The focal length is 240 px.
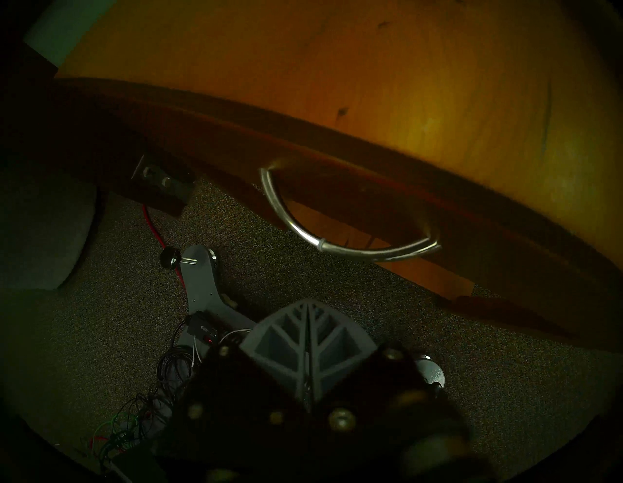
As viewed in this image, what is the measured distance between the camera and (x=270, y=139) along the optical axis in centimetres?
9.4

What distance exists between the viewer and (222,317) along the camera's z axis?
0.61 m

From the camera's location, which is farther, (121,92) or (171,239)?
(171,239)

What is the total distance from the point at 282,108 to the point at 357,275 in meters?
0.61

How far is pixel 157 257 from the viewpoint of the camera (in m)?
0.80

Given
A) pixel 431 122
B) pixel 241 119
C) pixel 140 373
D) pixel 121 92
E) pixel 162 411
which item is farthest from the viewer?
pixel 140 373

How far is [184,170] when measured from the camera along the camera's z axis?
75.1 cm

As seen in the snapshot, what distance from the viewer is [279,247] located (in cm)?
71.1

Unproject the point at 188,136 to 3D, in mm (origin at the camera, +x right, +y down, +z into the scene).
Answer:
(-79, -69, 149)

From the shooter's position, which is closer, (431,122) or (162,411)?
(431,122)

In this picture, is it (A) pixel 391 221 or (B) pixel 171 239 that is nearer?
(A) pixel 391 221

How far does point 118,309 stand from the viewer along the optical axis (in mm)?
802

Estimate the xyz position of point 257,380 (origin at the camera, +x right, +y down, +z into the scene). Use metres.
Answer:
(-0.014, 0.039, 0.062)

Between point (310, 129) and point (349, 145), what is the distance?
0.044 feet

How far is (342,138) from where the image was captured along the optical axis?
0.07m

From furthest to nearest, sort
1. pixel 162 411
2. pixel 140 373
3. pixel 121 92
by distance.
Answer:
pixel 140 373 > pixel 162 411 > pixel 121 92

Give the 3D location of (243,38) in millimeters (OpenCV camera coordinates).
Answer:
(-25, -80, 82)

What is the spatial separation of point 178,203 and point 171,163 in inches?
5.69

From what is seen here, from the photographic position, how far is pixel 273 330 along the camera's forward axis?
87 millimetres

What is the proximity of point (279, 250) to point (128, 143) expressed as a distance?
19.62 inches

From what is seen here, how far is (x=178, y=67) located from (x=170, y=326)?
848mm

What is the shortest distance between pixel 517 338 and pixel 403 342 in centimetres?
31.6

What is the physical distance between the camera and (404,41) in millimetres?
67
